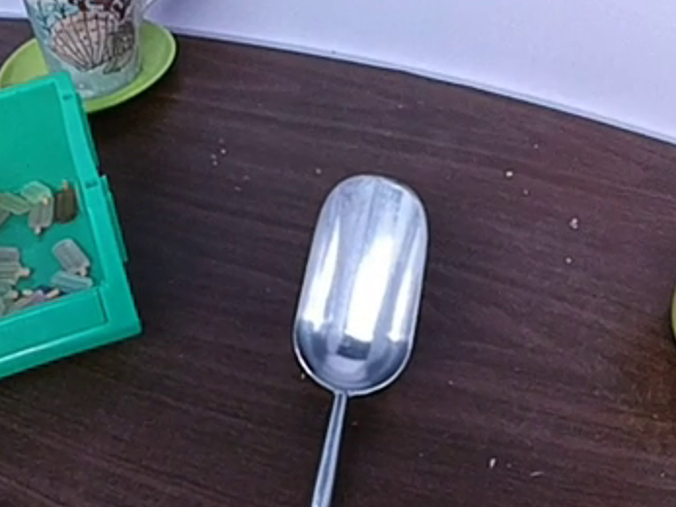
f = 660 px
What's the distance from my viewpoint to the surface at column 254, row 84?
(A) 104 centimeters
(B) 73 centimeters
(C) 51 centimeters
C
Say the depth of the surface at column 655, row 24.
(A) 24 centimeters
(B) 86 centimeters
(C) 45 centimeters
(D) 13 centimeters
C
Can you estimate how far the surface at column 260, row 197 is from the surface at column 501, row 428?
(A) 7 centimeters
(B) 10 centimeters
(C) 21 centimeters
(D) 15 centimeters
C
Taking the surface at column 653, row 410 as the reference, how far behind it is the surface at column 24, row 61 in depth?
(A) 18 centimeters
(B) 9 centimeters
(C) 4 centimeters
A
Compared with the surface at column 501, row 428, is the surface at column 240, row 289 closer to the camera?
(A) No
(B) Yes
A
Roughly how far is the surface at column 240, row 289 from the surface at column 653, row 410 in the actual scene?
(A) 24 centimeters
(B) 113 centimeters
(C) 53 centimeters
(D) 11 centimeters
A
